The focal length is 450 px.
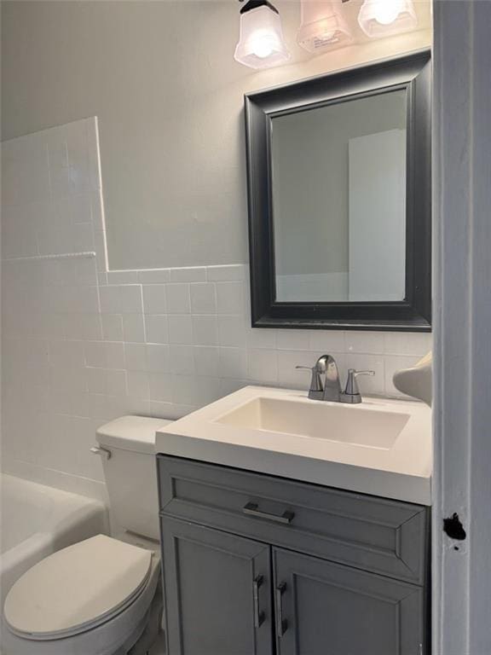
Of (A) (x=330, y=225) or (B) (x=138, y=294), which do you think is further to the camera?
(B) (x=138, y=294)

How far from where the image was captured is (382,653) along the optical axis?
0.93m

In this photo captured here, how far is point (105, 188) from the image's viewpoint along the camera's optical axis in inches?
71.6

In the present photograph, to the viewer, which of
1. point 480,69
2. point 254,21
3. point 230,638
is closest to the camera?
point 480,69

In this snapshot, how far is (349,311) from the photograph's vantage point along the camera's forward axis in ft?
4.56

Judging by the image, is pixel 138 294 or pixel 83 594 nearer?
pixel 83 594

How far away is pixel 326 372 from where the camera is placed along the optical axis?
1373mm

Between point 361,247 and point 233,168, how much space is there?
53cm

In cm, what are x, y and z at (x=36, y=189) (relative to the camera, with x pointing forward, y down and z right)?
(201, -62, -94)

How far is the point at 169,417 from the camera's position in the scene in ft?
5.89

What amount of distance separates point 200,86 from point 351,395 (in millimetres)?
1172

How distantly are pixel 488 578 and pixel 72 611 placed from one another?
4.06 ft

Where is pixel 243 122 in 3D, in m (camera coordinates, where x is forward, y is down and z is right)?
(1.50, -0.69, -0.01)

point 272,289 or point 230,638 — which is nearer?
point 230,638

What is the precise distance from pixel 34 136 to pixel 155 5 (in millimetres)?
777

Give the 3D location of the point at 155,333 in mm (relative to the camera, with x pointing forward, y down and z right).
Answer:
(1777, 22, -358)

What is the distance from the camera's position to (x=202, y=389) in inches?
67.1

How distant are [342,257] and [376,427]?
20.6 inches

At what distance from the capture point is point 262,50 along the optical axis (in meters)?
1.36

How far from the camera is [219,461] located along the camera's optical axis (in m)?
1.08

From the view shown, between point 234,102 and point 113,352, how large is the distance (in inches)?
42.7

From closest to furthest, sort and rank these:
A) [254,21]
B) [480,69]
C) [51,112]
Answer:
[480,69]
[254,21]
[51,112]

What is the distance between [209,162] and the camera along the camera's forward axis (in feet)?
5.19
